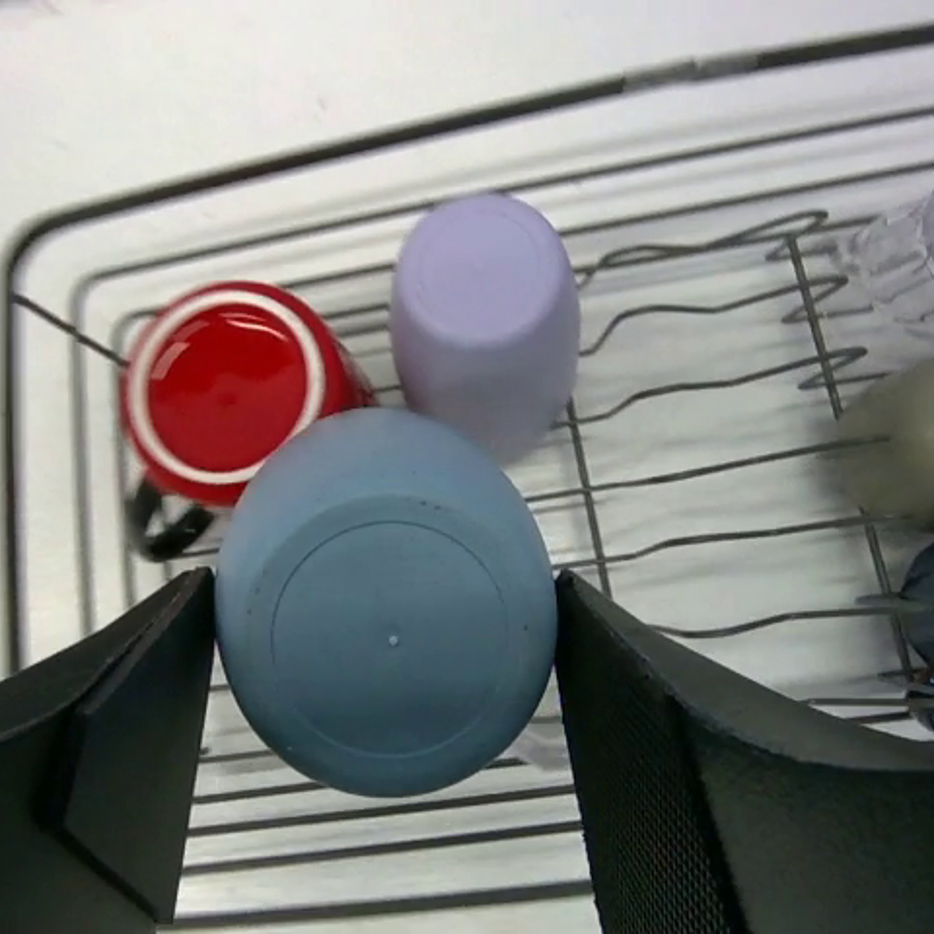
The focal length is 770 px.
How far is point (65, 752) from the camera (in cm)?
8.1
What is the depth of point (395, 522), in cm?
11.7
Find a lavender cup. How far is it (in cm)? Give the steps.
Pixel: (485, 296)
Endpoints: (392, 328), (578, 328)
Size in pixels = 578 − 392 = 186 px
True size ≈ 6.1 cm
Depth = focal length × true size / size in pixels = 770 × 6.1 / 186 = 25.3 cm
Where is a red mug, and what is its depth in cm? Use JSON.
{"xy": [236, 368], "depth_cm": 26.7}
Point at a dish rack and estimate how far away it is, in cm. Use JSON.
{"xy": [680, 487], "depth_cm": 34.4}
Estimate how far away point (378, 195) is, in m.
0.39
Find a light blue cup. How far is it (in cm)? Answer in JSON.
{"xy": [386, 611], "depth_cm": 11.6}
